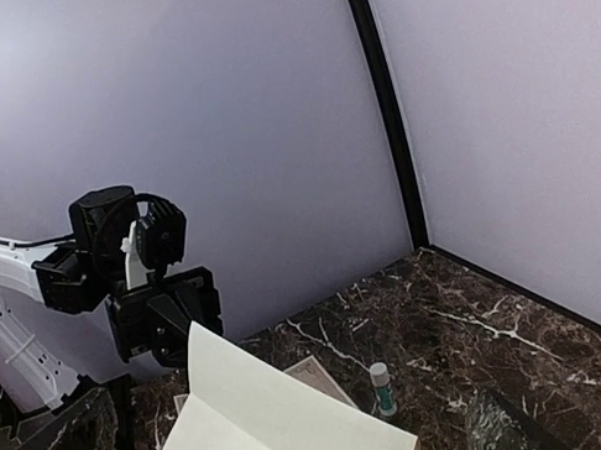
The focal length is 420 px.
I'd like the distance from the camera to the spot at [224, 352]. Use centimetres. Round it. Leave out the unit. 28
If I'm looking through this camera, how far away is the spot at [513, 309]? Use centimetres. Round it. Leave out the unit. 65
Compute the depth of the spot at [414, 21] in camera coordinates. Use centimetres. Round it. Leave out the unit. 69
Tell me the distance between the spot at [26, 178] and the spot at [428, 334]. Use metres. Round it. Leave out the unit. 0.74
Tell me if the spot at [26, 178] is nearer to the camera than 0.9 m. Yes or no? Yes.
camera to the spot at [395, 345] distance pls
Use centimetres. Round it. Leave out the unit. 68
